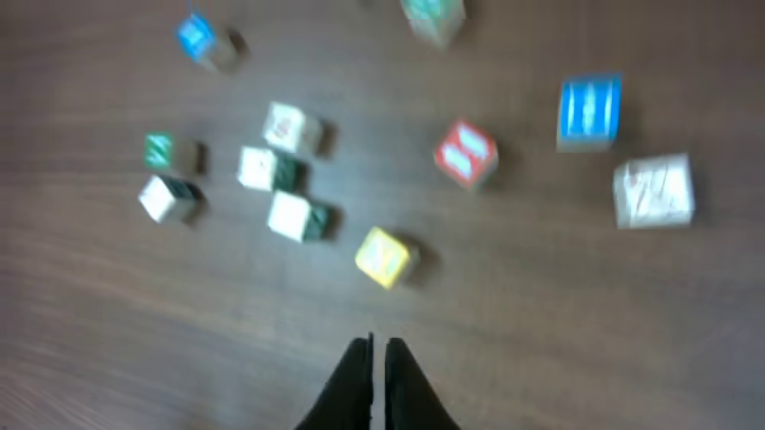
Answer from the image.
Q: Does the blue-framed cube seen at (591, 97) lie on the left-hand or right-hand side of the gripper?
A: right
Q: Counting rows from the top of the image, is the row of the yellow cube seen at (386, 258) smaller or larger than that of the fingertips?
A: smaller
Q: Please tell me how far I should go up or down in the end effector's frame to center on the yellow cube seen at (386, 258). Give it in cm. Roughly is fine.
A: down: 7
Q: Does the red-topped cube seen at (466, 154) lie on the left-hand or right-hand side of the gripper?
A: right
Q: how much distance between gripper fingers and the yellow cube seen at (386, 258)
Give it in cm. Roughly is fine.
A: 17
